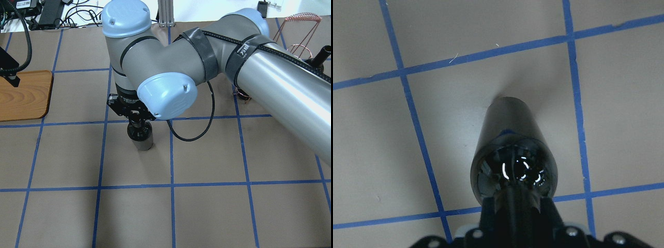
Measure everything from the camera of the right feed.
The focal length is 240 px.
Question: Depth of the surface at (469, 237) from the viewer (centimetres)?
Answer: 11.0 cm

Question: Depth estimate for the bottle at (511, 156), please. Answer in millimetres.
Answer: 201 mm

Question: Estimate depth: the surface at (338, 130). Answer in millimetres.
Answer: 378 mm

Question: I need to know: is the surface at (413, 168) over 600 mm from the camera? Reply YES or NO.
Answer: NO

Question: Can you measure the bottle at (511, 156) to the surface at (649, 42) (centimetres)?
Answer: 25.2 cm

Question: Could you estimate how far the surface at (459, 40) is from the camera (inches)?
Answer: 12.9 in

